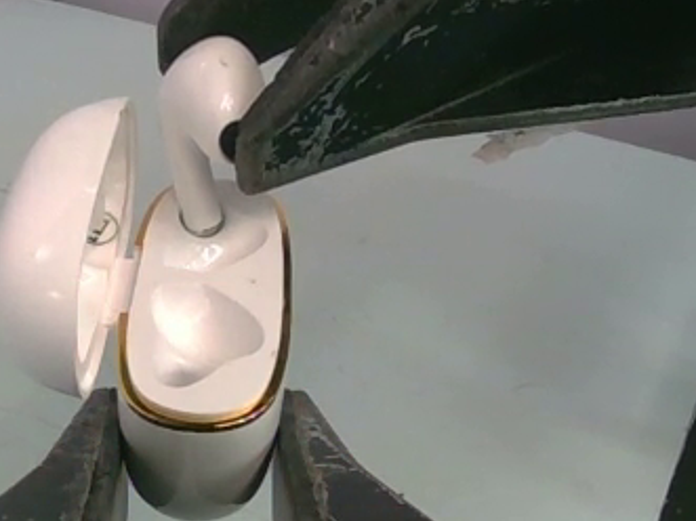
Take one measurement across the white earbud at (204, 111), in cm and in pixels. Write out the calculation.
Actual size ≈ 2.4 cm
Endpoints: (178, 203), (226, 38)
Size in pixels = √((226 − 178)² + (203 − 38)²) = 172 px
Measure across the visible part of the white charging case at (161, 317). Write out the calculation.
Actual size ≈ 4.2 cm
Endpoints: (4, 210), (280, 398)
Size in pixels = √((280 − 4)² + (398 − 210)²) = 334 px
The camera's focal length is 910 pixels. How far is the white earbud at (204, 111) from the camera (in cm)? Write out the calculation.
Depth = focal length × actual size / size in pixels = 910 × 2.4 / 172 = 12.7 cm
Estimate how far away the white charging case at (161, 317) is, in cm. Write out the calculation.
Depth = focal length × actual size / size in pixels = 910 × 4.2 / 334 = 11.4 cm
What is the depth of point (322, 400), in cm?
46.7
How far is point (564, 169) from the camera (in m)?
0.63
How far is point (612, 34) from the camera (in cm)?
13.0
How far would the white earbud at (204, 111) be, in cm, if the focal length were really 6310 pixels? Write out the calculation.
Depth = focal length × actual size / size in pixels = 6310 × 2.4 / 172 = 88.0 cm
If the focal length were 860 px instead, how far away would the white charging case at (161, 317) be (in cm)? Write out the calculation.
Depth = focal length × actual size / size in pixels = 860 × 4.2 / 334 = 10.8 cm
